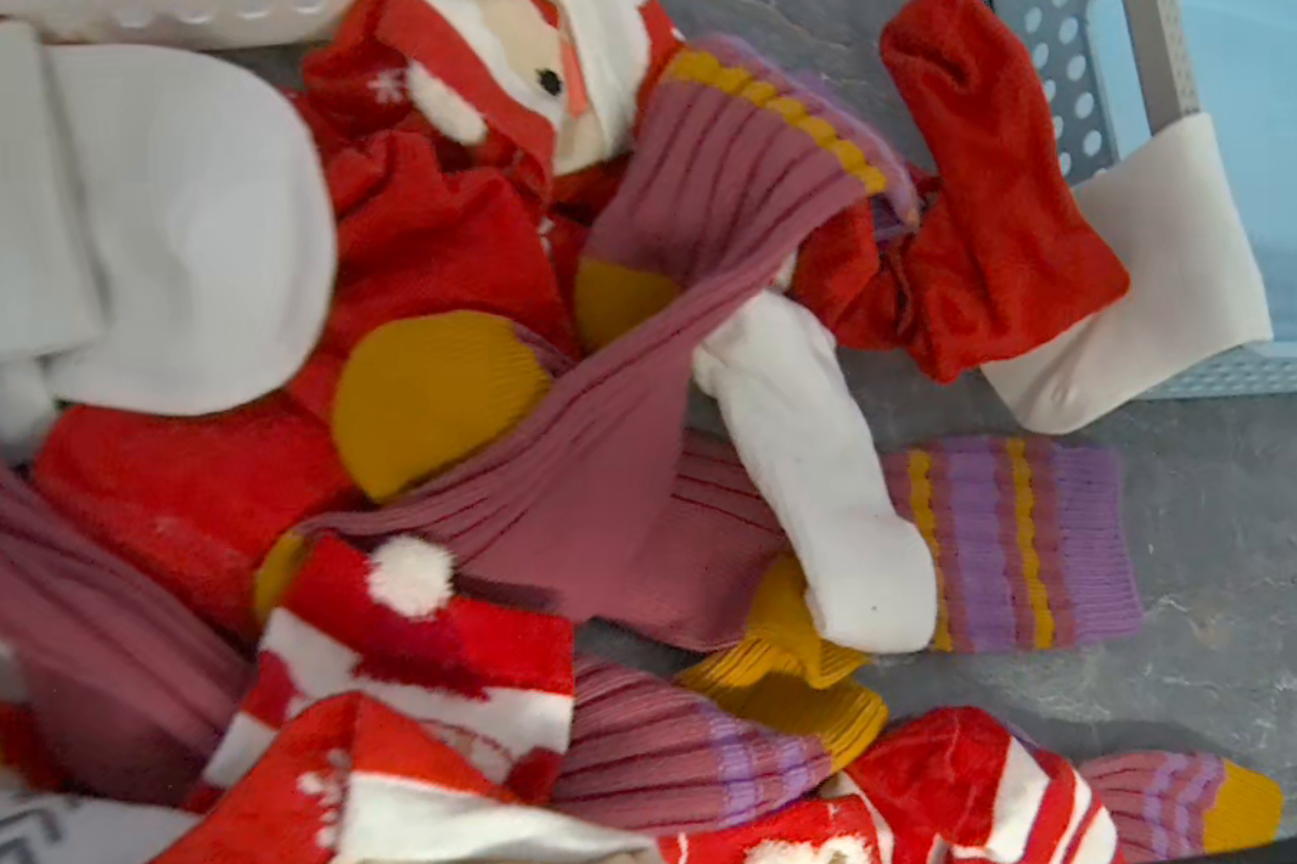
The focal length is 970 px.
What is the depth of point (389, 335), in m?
0.237
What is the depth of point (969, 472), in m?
0.365
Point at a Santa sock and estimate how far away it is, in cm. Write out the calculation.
Location: (370, 629)
Endpoints: (257, 660), (573, 673)
Size in the image = sqrt((573 - 257)**2 + (673 - 660)**2) = 316 px
Actual size ~ 7.7 cm
Depth = focal length * actual size / size in the image = 970 * 7.7 / 316 = 23.6 cm
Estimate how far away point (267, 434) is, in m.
0.234
